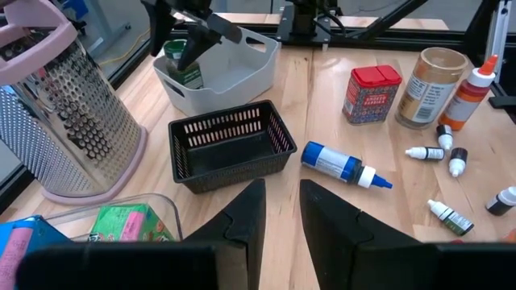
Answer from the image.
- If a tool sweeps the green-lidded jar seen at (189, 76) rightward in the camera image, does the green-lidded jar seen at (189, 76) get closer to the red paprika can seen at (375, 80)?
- yes
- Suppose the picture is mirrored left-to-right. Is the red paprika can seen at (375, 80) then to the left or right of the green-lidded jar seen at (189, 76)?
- left
